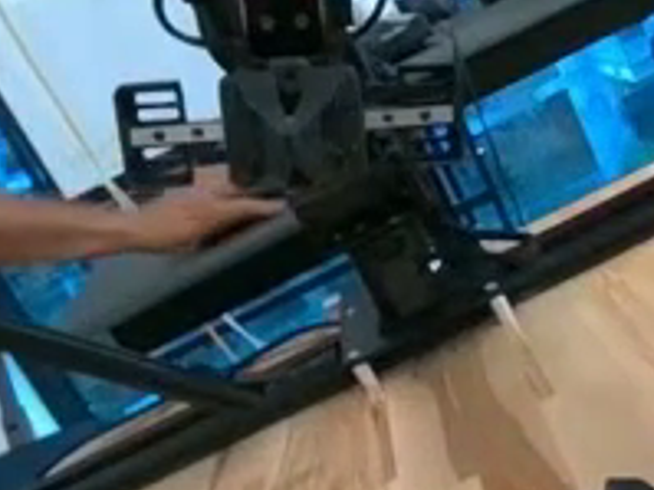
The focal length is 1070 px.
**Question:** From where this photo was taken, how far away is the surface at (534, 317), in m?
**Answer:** Roughly 0.714 m.

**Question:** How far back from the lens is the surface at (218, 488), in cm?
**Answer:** Roughly 71.2 cm from the viewpoint.

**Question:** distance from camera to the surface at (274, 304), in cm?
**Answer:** It's roughly 115.4 cm from the lens.

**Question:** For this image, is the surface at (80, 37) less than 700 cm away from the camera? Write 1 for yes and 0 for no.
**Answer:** 1

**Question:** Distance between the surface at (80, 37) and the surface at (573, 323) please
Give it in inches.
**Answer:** 119.7 in

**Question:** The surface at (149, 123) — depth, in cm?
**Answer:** I'd say 61.6 cm.

